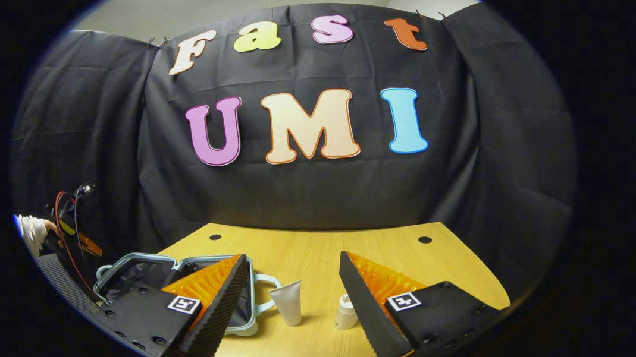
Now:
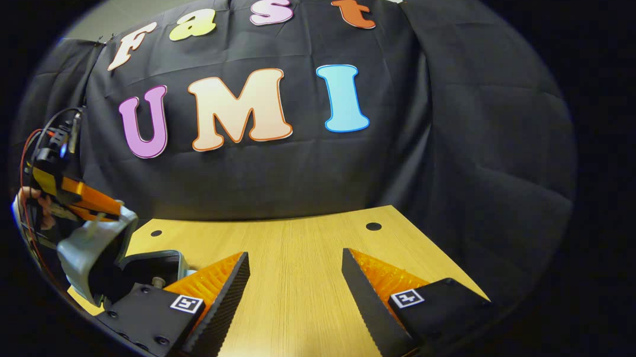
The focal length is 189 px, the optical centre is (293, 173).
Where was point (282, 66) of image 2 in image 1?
[349, 87]
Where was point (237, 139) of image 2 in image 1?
[309, 155]
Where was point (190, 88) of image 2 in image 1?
[263, 102]
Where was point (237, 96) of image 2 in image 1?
[309, 114]
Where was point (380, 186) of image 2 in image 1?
[432, 203]
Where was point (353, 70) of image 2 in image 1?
[413, 93]
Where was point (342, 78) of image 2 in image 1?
[404, 101]
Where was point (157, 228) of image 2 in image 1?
[216, 232]
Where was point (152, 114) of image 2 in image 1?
[225, 124]
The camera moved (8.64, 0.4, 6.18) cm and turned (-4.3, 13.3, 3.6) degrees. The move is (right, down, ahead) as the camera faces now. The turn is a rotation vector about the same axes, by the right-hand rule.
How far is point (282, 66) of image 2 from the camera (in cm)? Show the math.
Same point in image 1: (349, 87)
Lens distortion: too large to triangulate
Depth by eye ≈ 59.9 cm
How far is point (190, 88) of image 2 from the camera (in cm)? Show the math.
Same point in image 1: (263, 102)
Lens distortion: too large to triangulate
Depth by eye ≈ 57.2 cm
